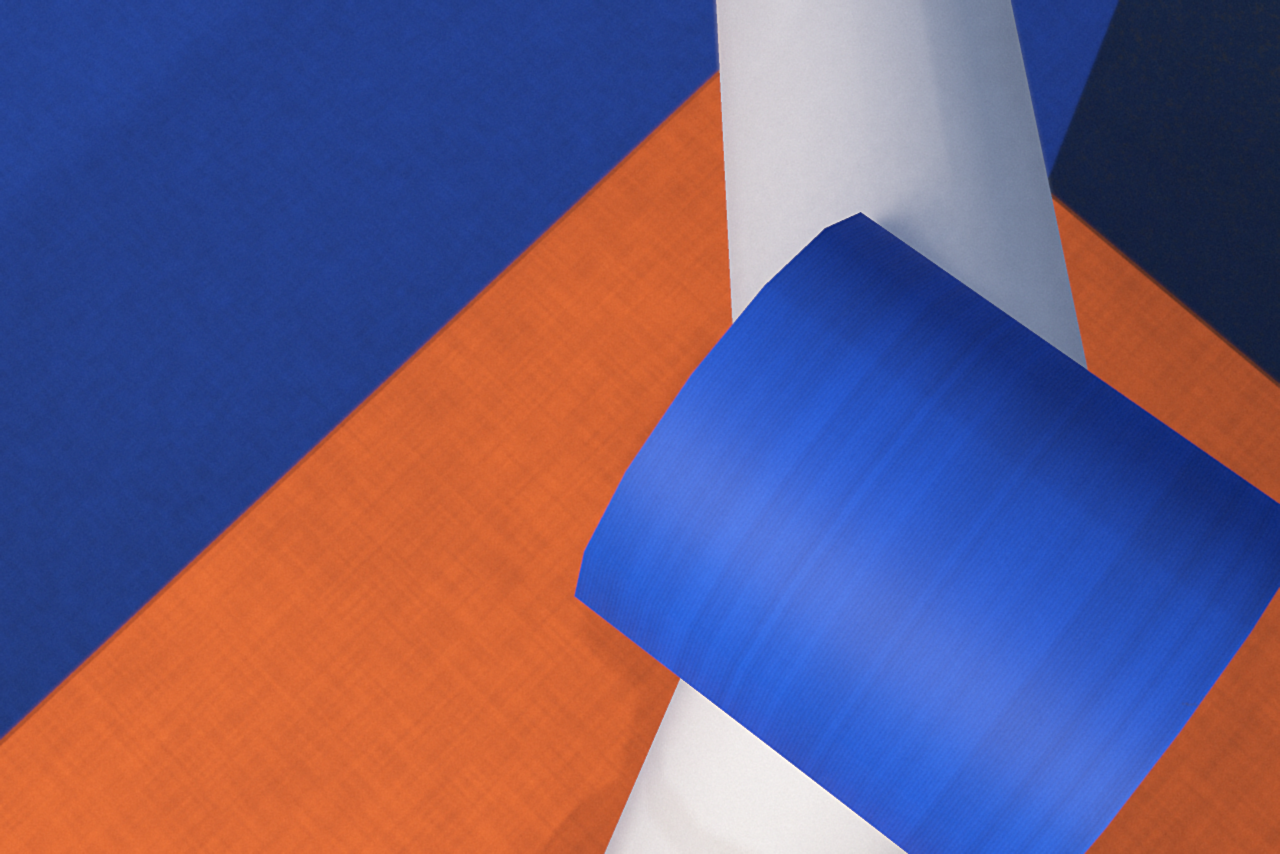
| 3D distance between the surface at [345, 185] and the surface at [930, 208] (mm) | 1059 |
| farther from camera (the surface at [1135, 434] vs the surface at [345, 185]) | surface at [345, 185] |
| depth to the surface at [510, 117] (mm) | 1271 |
